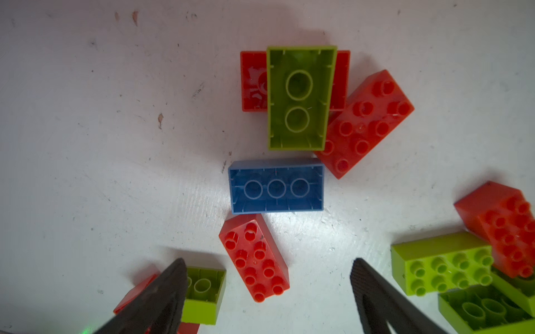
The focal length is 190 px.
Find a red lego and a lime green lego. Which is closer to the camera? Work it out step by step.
Red lego: pixel (246, 237), depth ≈ 13.8 cm
Lime green lego: pixel (299, 66), depth ≈ 9.1 cm
Depths: 9.1 < 13.8
Closer: lime green lego
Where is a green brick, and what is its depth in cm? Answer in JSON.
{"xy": [441, 263], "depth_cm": 14.0}
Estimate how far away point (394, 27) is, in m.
0.126
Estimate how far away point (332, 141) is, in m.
0.123
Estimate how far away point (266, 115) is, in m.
0.139
